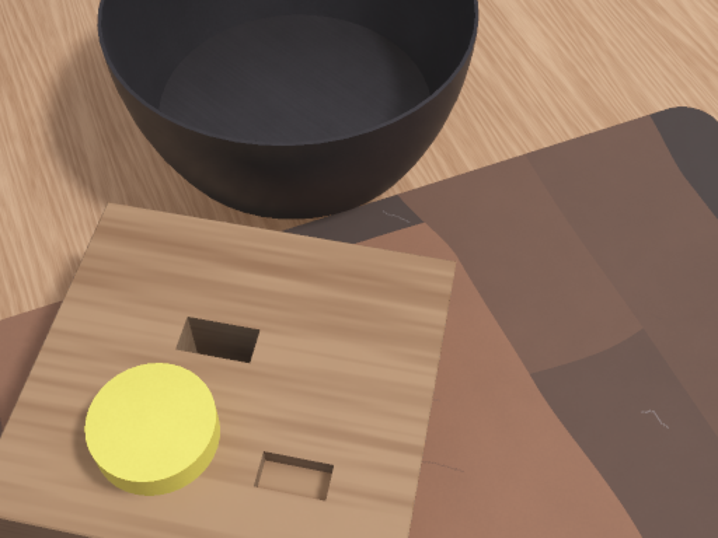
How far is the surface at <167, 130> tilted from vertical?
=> 4 deg
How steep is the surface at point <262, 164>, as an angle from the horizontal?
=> 85 deg
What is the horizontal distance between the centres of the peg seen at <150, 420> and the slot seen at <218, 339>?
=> 3.5 centimetres
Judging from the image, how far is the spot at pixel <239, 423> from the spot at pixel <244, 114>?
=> 15.4 centimetres
